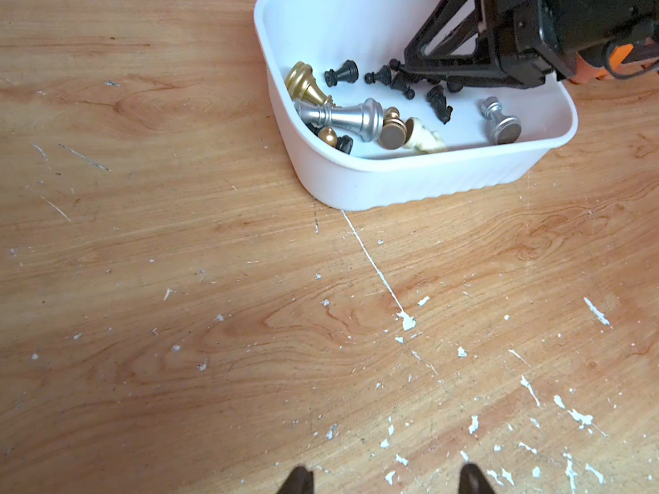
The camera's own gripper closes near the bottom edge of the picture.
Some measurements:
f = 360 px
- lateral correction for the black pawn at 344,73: left
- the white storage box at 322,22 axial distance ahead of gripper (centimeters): 28.1
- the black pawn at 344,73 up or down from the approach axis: up
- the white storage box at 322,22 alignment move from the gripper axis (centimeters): 4.9 left, then 13.0 up
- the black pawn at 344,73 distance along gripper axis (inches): 11.6
